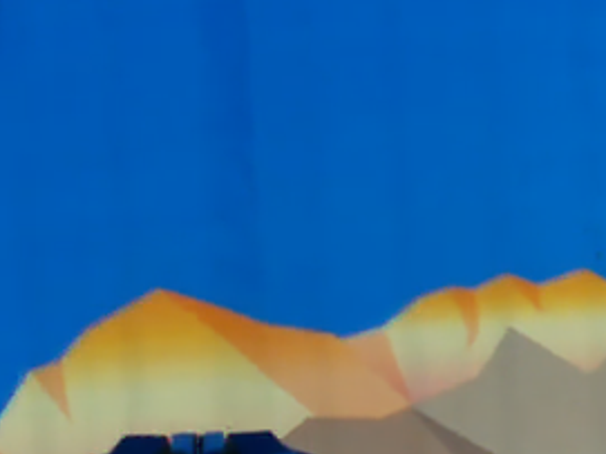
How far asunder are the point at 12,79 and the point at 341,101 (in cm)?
10.1

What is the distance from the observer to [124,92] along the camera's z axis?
30.4cm

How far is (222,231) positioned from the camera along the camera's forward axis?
1.023 feet

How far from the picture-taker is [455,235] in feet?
1.05

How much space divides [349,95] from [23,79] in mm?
100

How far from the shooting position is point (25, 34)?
0.30 m

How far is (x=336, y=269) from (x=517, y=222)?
0.06 meters

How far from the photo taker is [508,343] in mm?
326

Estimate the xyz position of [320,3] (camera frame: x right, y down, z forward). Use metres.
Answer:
(0.005, -0.068, 0.308)

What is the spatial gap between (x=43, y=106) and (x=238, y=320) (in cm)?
9.0

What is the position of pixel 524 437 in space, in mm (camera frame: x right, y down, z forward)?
(69, 66, 329)

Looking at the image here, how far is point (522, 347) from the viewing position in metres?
0.33

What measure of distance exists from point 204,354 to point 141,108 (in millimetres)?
79

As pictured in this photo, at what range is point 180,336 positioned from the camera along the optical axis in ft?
1.03

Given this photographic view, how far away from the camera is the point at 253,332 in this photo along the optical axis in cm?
31.6

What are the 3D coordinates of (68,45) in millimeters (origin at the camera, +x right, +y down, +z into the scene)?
(-71, -55, 301)

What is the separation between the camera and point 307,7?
30.8 centimetres

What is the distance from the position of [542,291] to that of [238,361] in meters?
0.10
